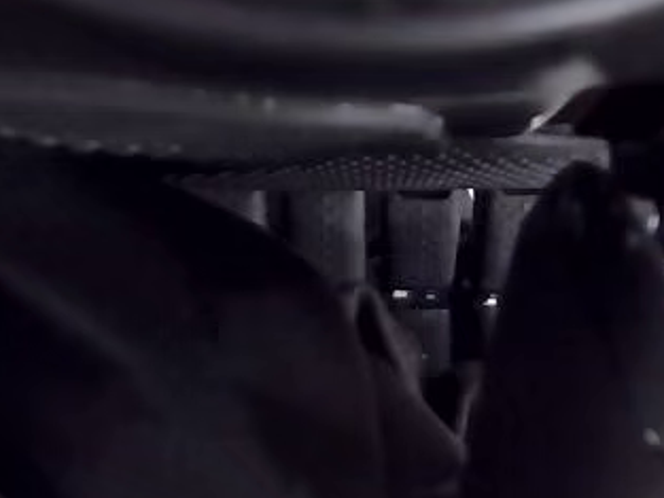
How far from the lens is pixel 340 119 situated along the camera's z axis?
61 mm

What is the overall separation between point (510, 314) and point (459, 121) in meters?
0.02

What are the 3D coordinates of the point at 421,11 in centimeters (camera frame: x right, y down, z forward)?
(0.7, -1.7, 4.8)

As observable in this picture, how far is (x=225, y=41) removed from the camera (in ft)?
0.17

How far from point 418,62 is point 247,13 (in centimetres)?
1.4

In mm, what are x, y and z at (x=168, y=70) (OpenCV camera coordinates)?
(-14, -15, 57)

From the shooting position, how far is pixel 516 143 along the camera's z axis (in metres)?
0.07

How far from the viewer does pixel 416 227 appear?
0.350ft

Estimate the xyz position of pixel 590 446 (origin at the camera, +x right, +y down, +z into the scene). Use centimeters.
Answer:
(2.1, 1.6, 4.8)

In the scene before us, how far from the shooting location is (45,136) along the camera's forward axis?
7.2 centimetres

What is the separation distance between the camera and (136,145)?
70mm

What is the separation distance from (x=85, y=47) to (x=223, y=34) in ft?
0.04

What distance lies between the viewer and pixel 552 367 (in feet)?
0.18

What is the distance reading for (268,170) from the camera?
78 mm

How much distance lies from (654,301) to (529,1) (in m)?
0.02

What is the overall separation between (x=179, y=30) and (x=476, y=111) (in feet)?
0.09

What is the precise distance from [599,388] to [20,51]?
0.06 metres

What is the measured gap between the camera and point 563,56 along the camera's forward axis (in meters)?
0.05
